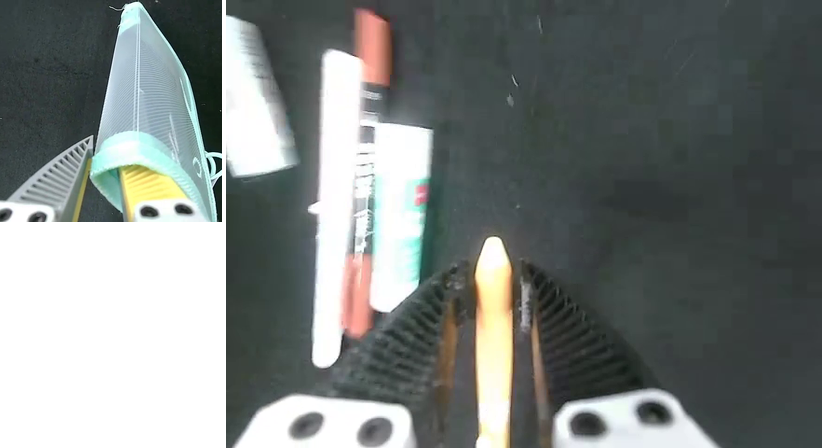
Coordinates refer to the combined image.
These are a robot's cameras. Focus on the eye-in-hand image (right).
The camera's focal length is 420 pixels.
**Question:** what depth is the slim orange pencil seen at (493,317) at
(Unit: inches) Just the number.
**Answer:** 5.3

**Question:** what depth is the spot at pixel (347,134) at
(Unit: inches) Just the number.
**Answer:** 7.0

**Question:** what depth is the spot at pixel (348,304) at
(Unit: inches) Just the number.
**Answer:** 7.5

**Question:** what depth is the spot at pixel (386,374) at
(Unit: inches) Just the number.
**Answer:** 3.5

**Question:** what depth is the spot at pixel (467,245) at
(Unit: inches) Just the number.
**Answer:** 8.0

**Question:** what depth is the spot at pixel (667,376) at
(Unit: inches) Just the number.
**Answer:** 8.9

